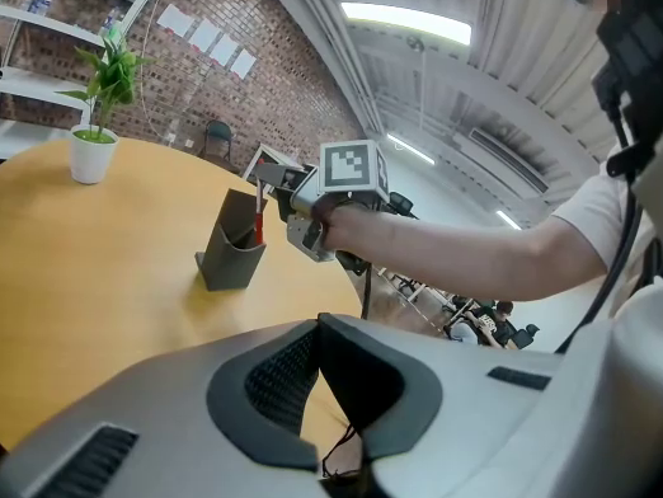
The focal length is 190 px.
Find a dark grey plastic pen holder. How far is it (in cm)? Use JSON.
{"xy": [226, 267], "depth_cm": 29.3}
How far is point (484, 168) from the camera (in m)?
2.587
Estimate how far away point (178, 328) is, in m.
0.205
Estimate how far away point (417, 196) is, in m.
4.161
